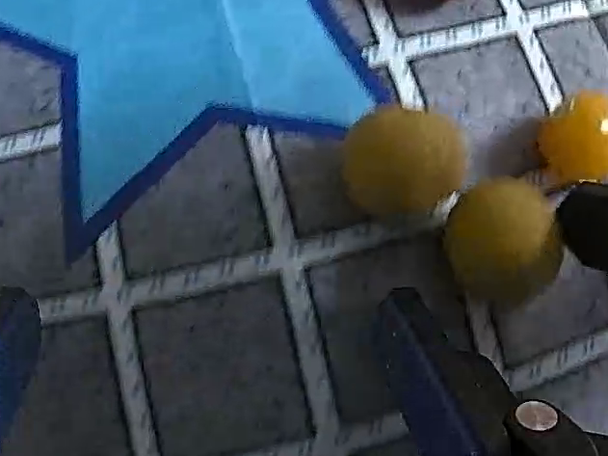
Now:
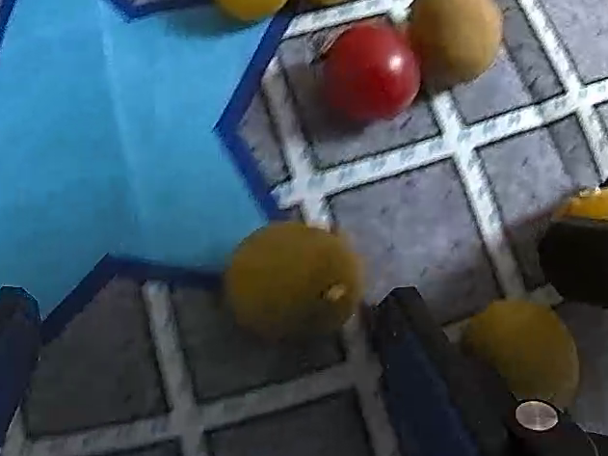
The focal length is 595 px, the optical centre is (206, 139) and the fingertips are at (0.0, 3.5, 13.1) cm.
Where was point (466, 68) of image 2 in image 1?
out of view
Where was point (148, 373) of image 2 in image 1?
[251, 210]
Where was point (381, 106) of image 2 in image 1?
out of view
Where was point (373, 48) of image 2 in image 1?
out of view
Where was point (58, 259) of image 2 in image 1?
[160, 109]
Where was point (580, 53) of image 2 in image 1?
out of view
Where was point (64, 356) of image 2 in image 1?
[166, 197]
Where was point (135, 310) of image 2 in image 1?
[237, 153]
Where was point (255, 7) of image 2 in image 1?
out of view
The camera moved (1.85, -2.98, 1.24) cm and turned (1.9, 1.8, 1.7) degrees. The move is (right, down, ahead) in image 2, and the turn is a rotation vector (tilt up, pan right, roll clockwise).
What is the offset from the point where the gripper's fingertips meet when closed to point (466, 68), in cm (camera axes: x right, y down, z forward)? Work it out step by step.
In image 1: out of view, so can't triangulate
Depth ≈ 12.8 cm
Right of the camera ≈ 6.0 cm
Down from the camera ≈ -1.6 cm
Offset = (right, down, depth) - fingertips = (6.0, -1.6, 12.8) - (0.0, 3.5, 13.1) = (6.0, -5.1, -0.3) cm
Between the fingers? no
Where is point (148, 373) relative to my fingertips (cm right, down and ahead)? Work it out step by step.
In image 1: (251, 210)
Lens distortion: too large to triangulate
Depth ≈ 11.9 cm
Right of the camera ≈ -1.2 cm
Down from the camera ≈ 5.0 cm
Offset = (right, down, depth) - fingertips = (-1.2, 5.0, 11.9) - (0.0, 3.5, 13.1) = (-1.2, 1.5, -1.2) cm
Between the fingers? maybe
